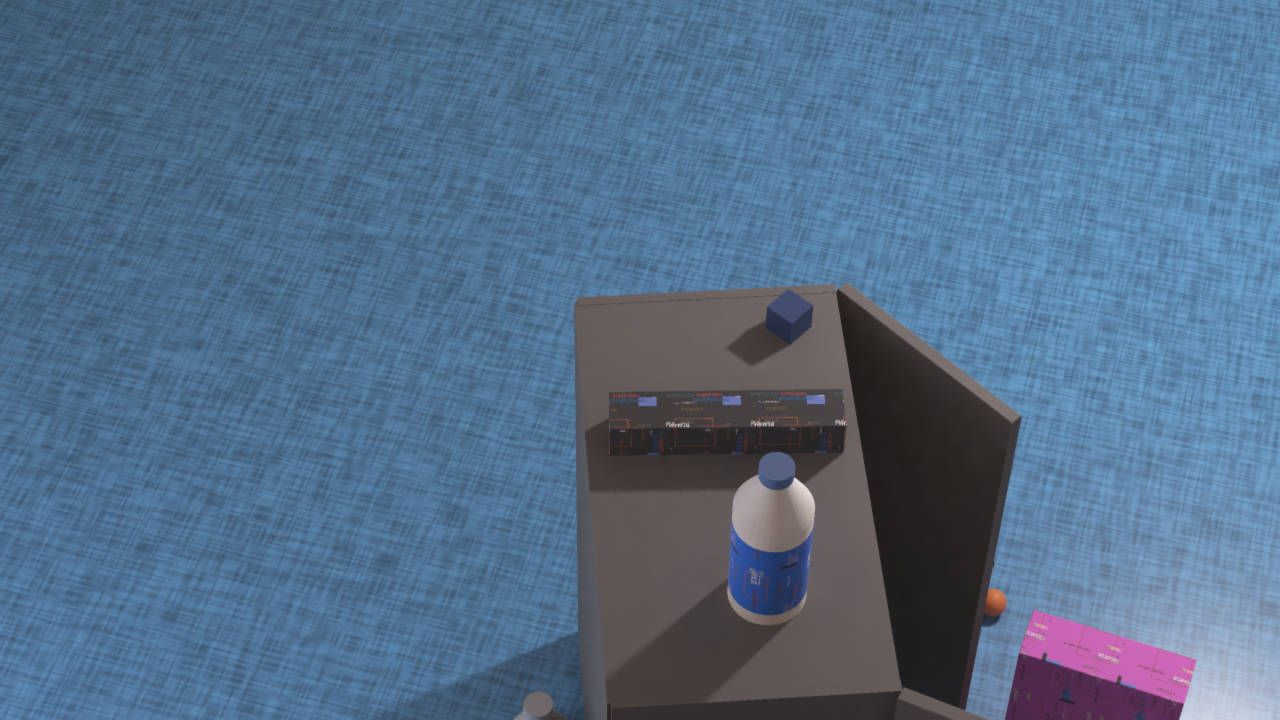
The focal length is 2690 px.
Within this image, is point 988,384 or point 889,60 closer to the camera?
point 988,384

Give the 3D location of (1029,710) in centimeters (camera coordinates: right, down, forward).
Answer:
(40.3, 36.2, 278.4)

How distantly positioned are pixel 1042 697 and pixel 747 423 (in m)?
0.542

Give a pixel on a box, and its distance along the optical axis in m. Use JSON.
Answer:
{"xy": [727, 422], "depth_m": 2.425}

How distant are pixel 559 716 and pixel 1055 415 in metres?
0.788

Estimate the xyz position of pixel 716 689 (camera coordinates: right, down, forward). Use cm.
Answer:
(6.5, 28.0, 229.0)

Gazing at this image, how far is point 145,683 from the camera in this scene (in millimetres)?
2952

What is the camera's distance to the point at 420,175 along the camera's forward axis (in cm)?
344.8

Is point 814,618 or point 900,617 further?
point 900,617

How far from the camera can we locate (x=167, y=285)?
332.4 centimetres

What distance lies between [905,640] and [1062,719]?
189 millimetres

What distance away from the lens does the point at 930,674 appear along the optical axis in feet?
9.373

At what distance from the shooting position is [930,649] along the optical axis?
9.276 ft

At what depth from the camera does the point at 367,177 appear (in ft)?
11.303

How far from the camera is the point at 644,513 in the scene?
7.900 ft

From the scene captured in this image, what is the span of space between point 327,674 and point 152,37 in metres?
1.056

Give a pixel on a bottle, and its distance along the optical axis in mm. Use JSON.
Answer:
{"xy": [770, 543], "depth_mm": 2240}

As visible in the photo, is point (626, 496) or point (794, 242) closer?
point (626, 496)

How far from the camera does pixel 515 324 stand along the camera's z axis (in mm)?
3289
